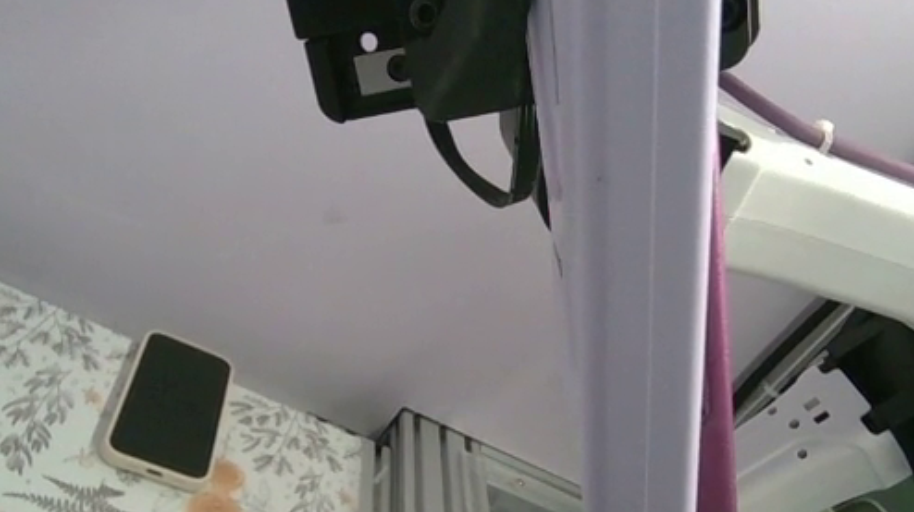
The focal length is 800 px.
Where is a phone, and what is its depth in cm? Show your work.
Location: (165, 420)
Edges: (119, 391), (219, 430)
Size in pixels = sqrt((219 - 119)^2 + (430 - 391)^2) = 107 px
True size ≈ 7.5 cm
Distance = focal length * true size / size in pixels = 800 * 7.5 / 107 = 56.1 cm
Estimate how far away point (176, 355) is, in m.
0.641
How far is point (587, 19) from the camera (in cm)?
6.7
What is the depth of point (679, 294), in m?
0.076
